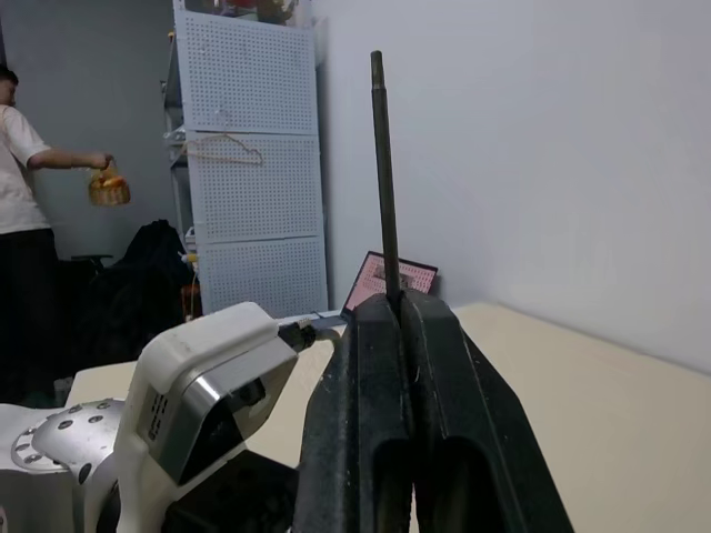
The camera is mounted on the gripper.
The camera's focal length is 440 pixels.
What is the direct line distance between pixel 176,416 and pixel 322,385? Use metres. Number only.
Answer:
0.084
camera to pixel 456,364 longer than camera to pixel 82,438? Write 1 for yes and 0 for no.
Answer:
0
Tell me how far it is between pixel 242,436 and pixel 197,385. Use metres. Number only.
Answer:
0.060
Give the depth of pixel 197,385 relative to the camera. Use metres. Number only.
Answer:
0.132
